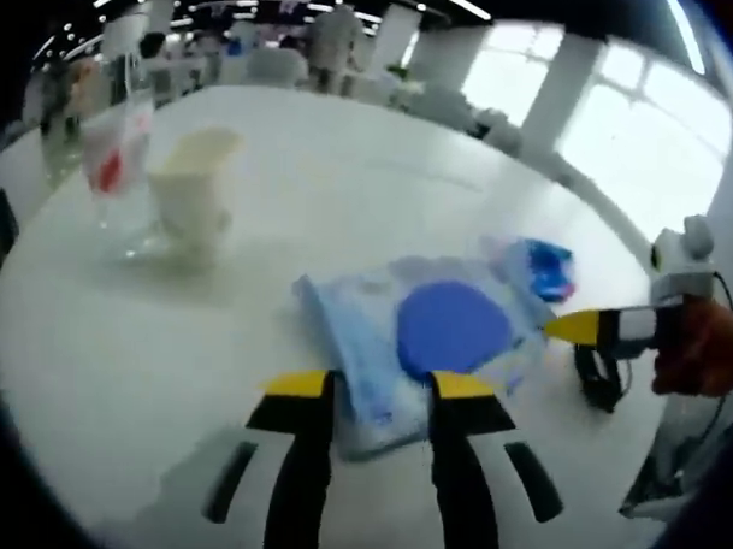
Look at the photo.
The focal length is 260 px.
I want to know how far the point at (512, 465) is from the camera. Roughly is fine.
2 inches.
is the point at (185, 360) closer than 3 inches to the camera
No.
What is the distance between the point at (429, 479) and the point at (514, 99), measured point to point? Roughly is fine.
147 inches.
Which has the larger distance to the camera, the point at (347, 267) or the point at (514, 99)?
The point at (514, 99).
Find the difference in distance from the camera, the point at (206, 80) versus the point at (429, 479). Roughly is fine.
76 inches.
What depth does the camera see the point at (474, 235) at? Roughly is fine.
12 inches.
